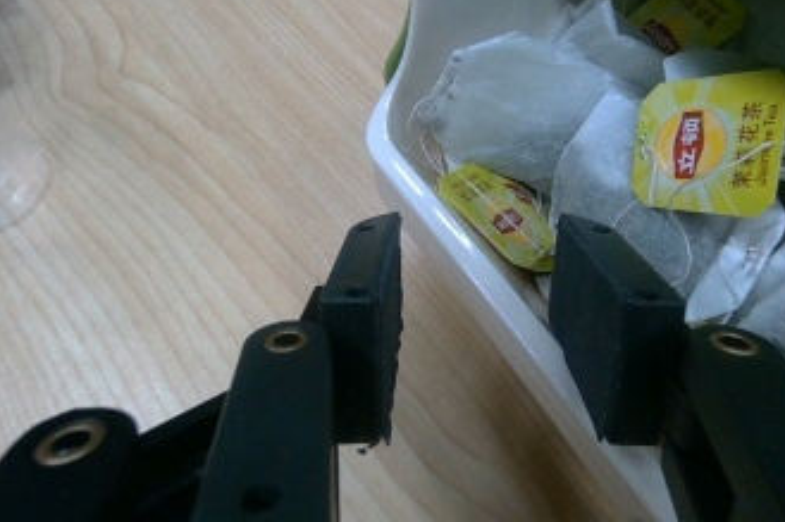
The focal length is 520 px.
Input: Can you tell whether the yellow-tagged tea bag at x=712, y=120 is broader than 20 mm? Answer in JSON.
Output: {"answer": true}
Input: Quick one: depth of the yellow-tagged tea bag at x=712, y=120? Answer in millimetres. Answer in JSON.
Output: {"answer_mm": 109}
